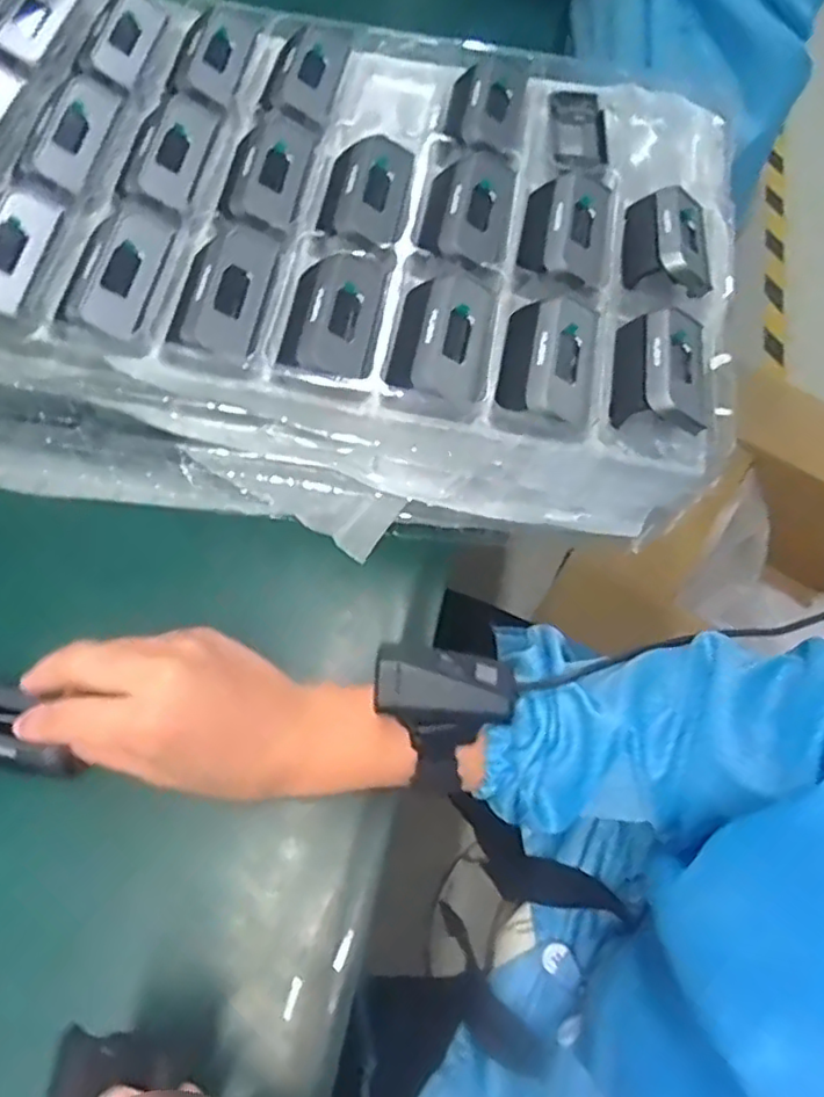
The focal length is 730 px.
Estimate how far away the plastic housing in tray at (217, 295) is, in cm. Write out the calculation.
Opposite edges: (250, 227), (206, 353)
Actual size ≈ 7.0 cm
Size in pixels = √((250 − 206)² + (353 − 227)²) = 133 px
Depth = focal length × actual size ÷ size in pixels = 730 × 7.0 ÷ 133 = 38.4 cm
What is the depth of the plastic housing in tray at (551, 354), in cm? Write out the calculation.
Opposite edges: (563, 296), (541, 417)
Actual size ≈ 6.6 cm
Size in pixels = √((563 − 541)² + (417 − 296)²) = 123 px
Depth = focal length × actual size ÷ size in pixels = 730 × 6.6 ÷ 123 = 39.2 cm
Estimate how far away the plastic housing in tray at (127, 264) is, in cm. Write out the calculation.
Opposite edges: (151, 211), (99, 333)
Actual size ≈ 7.1 cm
Size in pixels = √((151 − 99)² + (333 − 211)²) = 133 px
Depth = focal length × actual size ÷ size in pixels = 730 × 7.1 ÷ 133 = 39.0 cm
